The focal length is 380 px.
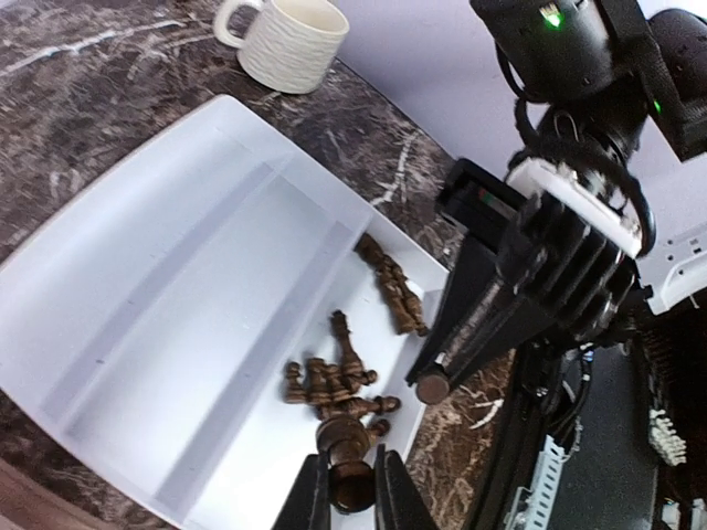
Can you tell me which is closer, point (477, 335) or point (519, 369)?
point (477, 335)

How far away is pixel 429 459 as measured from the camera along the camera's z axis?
0.896ft

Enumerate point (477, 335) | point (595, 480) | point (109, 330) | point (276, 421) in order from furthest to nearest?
1. point (595, 480)
2. point (276, 421)
3. point (109, 330)
4. point (477, 335)

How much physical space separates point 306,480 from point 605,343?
15.23 inches

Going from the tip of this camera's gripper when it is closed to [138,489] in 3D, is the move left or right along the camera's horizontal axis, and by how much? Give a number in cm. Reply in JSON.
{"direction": "left", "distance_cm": 11.7}

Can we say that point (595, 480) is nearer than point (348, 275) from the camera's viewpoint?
No

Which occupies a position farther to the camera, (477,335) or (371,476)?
(477,335)

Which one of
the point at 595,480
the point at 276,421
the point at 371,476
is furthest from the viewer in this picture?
the point at 595,480

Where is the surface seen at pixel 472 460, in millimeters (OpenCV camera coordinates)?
(113, 171, 292)

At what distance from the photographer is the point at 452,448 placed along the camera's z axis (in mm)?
288

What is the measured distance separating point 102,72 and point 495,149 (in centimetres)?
51.4

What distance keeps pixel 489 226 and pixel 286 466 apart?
0.19 meters

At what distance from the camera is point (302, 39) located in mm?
316

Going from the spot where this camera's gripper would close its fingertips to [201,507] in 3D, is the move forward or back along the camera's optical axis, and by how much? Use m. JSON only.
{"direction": "forward", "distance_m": 0.089}

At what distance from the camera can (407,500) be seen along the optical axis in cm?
6.7

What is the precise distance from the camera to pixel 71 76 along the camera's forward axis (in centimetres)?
25.2

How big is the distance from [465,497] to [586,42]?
33.1 centimetres

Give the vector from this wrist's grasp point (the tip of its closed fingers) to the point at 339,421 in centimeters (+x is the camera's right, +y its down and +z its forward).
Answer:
(-0.4, -0.7, 1.7)

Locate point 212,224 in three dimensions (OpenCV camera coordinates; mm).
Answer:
(-97, -31, 267)

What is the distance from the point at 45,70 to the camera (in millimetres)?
240

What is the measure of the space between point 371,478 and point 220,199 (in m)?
0.25

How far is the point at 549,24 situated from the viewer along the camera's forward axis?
0.12 meters

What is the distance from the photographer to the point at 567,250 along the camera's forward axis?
0.08 metres

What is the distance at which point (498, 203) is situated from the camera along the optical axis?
0.508 feet

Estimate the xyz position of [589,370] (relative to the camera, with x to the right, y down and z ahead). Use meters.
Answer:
(0.327, 0.139, 0.420)

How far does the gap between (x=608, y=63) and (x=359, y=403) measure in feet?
0.82

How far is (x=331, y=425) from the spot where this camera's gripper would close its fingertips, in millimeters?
18
